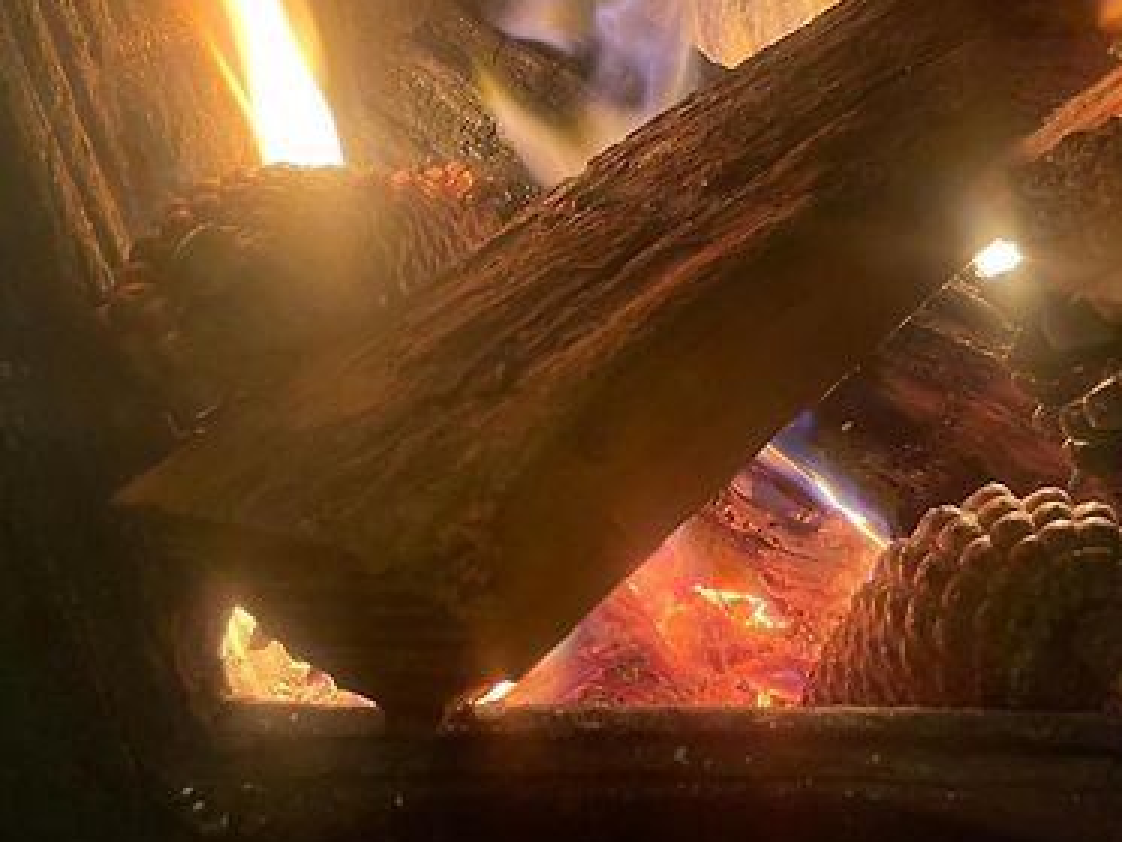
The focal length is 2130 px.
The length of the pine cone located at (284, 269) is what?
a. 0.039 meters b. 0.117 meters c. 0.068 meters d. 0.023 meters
b.
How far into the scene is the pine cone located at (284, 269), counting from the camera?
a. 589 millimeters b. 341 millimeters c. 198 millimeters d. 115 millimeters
a.
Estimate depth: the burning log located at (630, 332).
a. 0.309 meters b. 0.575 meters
b.
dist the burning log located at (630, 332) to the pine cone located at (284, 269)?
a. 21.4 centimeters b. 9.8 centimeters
b.
